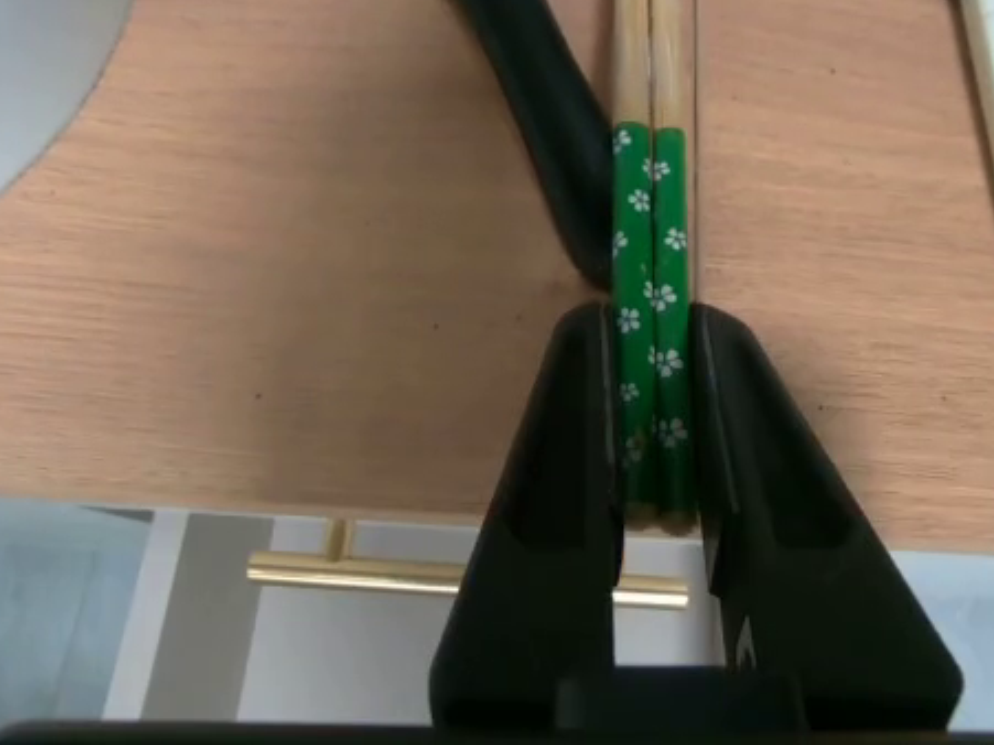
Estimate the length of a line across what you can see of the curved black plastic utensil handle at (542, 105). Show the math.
True span ≈ 1.9 cm
Edge pixels: (513, 120), (586, 84)
Span in pixels = √((586 - 513)² + (120 - 84)²) = 81 px
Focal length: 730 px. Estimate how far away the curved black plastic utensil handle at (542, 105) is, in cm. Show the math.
Distance from the camera = focal length · true span / span in pixels = 730 · 1.9 / 81 = 17.1 cm
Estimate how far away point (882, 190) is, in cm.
18.4
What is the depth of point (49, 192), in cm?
15.4
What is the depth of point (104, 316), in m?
0.15
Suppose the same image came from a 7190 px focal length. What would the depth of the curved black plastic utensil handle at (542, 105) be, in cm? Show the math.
Distance from the camera = focal length · true span / span in pixels = 7190 · 1.9 / 81 = 168.7 cm
